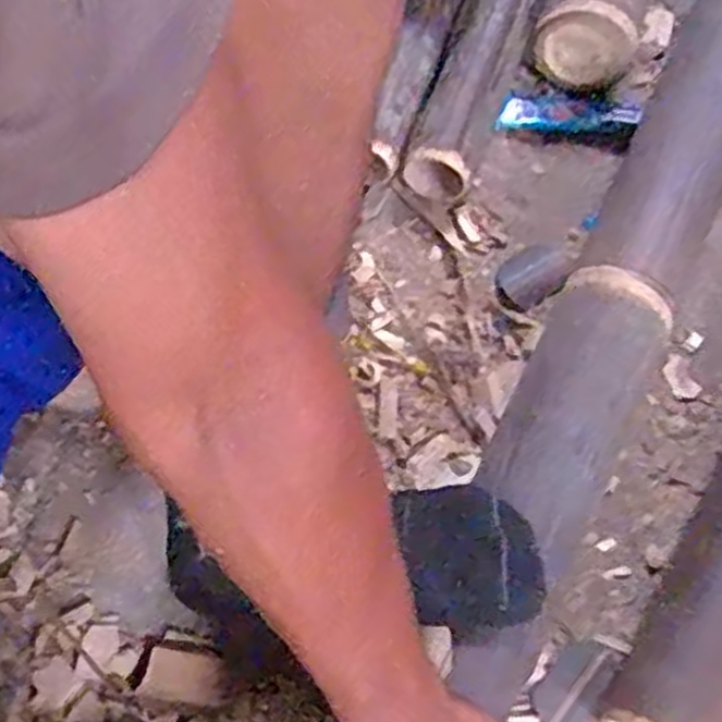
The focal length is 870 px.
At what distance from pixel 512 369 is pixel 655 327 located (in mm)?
114

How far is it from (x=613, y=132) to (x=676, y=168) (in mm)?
62

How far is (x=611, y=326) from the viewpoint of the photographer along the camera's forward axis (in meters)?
0.615

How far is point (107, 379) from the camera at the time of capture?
0.292m

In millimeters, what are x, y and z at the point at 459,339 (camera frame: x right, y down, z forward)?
(75, -16, 692)

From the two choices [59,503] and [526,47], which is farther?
[526,47]

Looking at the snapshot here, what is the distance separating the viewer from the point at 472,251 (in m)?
0.729

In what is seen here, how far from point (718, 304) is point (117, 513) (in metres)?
0.526

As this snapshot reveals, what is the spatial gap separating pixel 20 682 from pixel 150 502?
0.478 ft

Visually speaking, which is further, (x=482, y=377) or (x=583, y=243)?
(x=583, y=243)

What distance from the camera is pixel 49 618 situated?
0.575 meters

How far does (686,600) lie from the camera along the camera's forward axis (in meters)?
0.633

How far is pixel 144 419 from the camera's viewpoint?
297mm

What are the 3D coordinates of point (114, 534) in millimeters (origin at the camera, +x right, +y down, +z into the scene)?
(-176, 124, 606)

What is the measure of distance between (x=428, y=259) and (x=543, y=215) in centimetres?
11.5

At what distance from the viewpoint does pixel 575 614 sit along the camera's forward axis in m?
0.629

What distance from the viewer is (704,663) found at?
0.611m

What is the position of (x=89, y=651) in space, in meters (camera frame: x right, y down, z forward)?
(-0.182, 0.194, 0.564)

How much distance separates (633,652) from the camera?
0.614 meters

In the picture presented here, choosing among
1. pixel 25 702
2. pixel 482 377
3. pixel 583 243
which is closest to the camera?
pixel 25 702

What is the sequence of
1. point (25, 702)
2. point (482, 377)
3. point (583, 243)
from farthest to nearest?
point (583, 243), point (482, 377), point (25, 702)

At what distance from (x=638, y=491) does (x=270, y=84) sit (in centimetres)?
49.4
